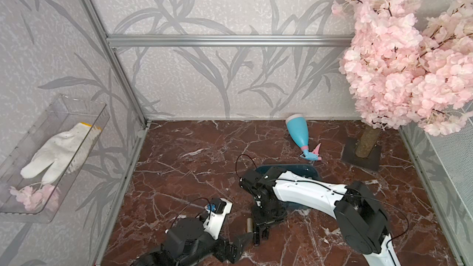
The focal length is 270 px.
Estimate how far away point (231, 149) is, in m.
1.131
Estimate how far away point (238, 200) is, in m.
0.978
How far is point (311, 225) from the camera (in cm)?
91.9
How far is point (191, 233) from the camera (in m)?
0.553
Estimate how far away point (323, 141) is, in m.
1.155
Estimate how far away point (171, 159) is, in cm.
109.6
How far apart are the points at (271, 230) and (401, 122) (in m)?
0.535
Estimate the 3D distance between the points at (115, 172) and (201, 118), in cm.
41.3
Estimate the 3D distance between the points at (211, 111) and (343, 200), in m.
0.839
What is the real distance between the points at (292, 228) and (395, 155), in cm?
54.2
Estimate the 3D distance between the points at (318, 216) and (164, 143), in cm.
69.3
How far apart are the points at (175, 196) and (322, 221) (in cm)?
53.2
